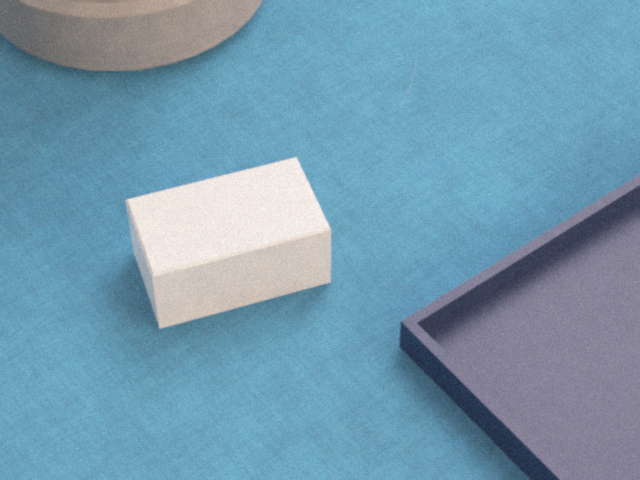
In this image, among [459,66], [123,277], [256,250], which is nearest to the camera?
[256,250]

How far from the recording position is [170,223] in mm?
453

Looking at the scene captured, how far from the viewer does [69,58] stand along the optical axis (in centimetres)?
53.9

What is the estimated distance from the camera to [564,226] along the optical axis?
0.47 metres

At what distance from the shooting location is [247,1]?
554 mm

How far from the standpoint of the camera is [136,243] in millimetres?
462

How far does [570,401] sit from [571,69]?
16.4cm

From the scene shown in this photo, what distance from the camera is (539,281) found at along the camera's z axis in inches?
18.49

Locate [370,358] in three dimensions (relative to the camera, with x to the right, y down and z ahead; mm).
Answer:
(17, 39, 452)

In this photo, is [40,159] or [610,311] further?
[40,159]

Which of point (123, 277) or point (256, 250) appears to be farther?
point (123, 277)

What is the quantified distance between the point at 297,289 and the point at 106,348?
0.223 feet

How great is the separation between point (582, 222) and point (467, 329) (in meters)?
0.06

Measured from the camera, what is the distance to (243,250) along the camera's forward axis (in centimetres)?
44.6

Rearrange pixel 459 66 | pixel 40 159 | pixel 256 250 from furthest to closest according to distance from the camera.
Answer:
1. pixel 459 66
2. pixel 40 159
3. pixel 256 250

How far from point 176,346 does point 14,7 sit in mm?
165

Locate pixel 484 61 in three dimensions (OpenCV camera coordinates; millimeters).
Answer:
(67, -72, 550)

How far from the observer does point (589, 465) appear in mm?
421

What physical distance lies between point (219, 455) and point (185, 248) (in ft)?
0.23

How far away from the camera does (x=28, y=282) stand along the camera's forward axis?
0.47 meters

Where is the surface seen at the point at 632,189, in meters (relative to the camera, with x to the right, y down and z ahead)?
(0.111, -0.018, 0.484)

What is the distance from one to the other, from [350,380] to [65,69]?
0.624 ft
